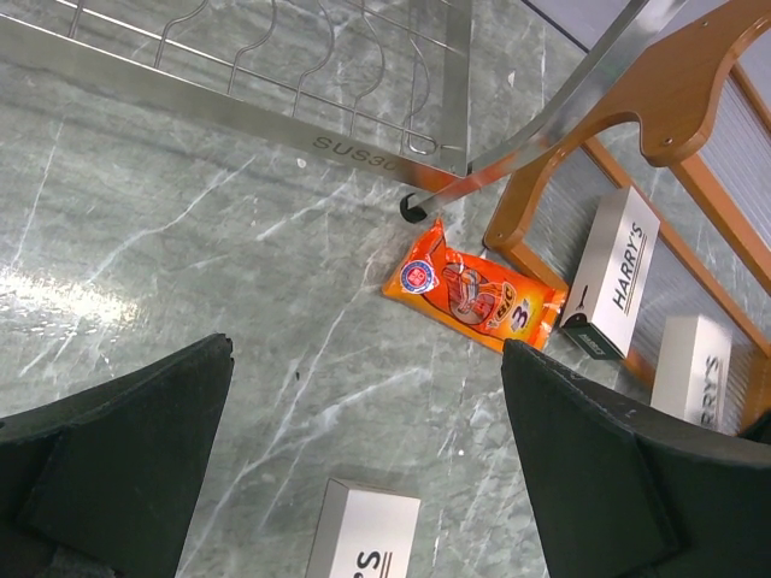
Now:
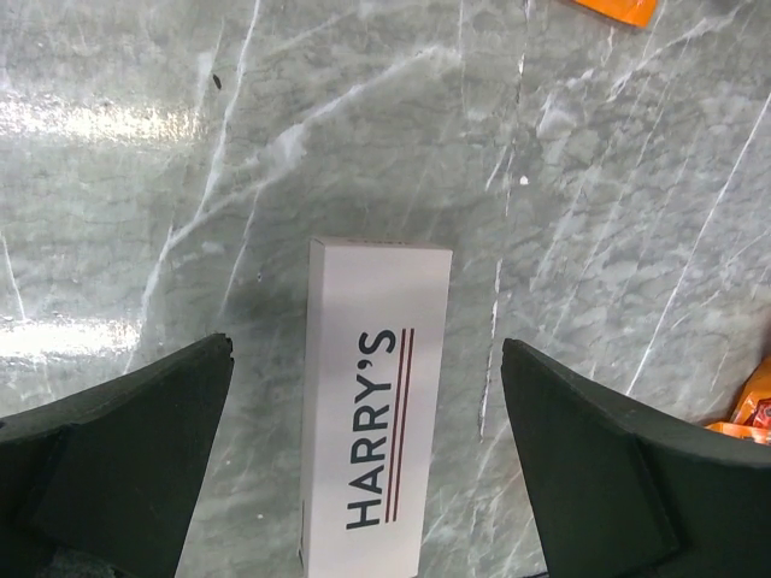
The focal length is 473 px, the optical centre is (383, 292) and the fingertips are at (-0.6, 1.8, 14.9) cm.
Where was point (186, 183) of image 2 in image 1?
[264, 433]
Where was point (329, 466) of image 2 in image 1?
out of view
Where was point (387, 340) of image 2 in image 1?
[374, 559]
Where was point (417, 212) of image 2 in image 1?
[395, 467]
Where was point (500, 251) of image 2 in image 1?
[443, 499]
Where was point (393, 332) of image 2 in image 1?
[379, 554]
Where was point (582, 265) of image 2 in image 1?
[494, 515]
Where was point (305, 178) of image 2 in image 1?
[333, 438]
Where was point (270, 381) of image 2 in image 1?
out of view
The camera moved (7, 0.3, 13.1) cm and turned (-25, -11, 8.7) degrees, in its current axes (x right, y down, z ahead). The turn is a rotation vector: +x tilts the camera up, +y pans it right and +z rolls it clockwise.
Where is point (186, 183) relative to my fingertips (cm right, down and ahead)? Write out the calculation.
Same point in image 1: (264, 433)
Lens distortion: small
Corrected for the turn = (264, 433) rotated by (25, 11, -8.7) degrees = (367, 230)
Shift in x = 367 - 186 = 181 px
Pixels from centre = 367 - 383 = -16 px
Depth = (focal length * move right - pixels from centre * move ahead) / shift = (473 * 7 - (-16) * 13.1) / 181 = (3311 - (-209.6)) / 181 = 3520.6 / 181 = 19.5 cm
Right of the camera = (x - centre x) * depth / focal length = (186 - 383) * 19.5 / 473 = -8.1 cm
Down from the camera = (y - centre y) * depth / focal length = (183 - 292) * 19.5 / 473 = -4.5 cm
Offset = (right, down, depth) - fingertips = (-8.1, -4.5, 19.5) - (-0.6, 1.8, 14.9) = (-7.5, -6.3, 4.6) cm
Between the fingers? no
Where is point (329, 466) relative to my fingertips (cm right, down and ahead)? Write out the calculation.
Same point in image 1: out of view, so can't triangulate
Estimated depth ≈ 20.5 cm
Right of the camera = (x - centre x) * depth / focal length = (329 - 383) * 20.5 / 473 = -2.3 cm
Down from the camera = (y - centre y) * depth / focal length = (466 - 292) * 20.5 / 473 = 7.5 cm
Offset = (right, down, depth) - fingertips = (-2.3, 7.5, 20.5) - (-0.6, 1.8, 14.9) = (-1.7, 5.7, 5.6) cm
Between the fingers? no
